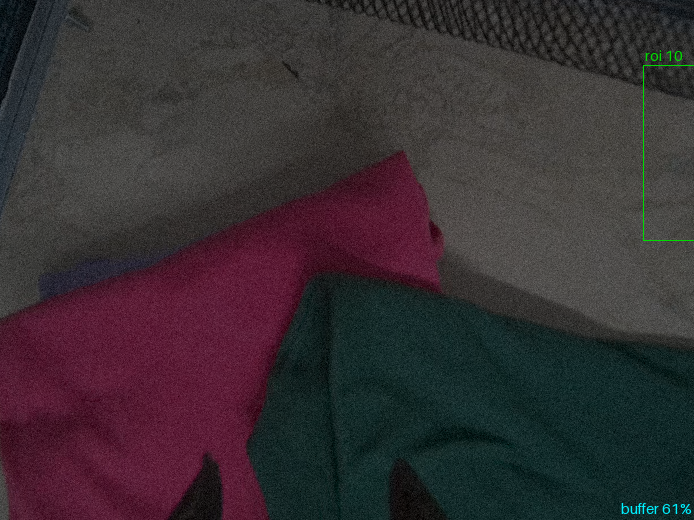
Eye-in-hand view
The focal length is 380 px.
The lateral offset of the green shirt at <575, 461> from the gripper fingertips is 148 mm to the right.
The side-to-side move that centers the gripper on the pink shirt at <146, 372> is 76 mm to the left.
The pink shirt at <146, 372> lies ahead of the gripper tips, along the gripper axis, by 84 mm.
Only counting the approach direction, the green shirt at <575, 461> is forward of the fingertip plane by 74 mm.
